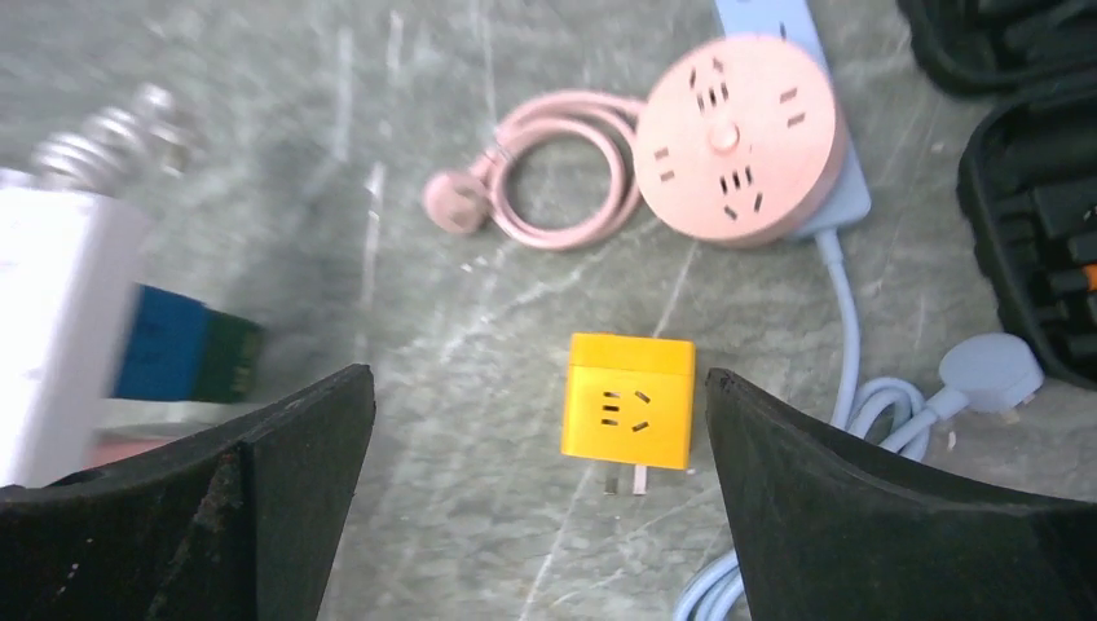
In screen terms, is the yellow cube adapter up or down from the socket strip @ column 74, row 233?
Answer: down
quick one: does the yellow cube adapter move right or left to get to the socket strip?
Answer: left
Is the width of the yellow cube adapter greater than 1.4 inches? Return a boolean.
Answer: true
